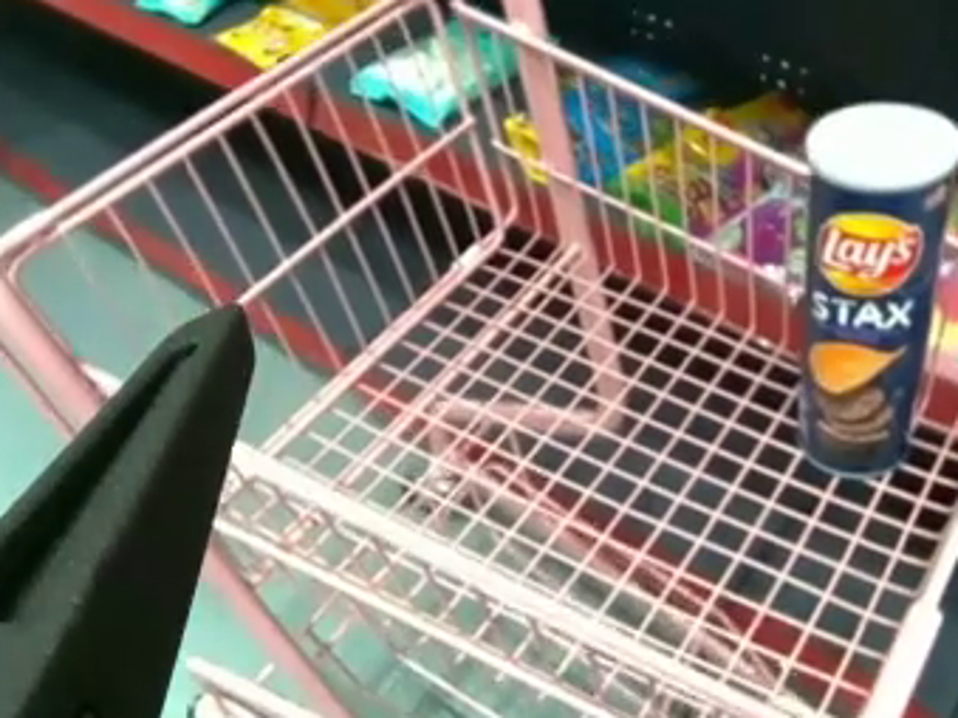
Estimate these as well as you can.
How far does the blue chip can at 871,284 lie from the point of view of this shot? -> It's 44.4 centimetres away.
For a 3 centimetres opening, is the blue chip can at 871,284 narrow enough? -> nope
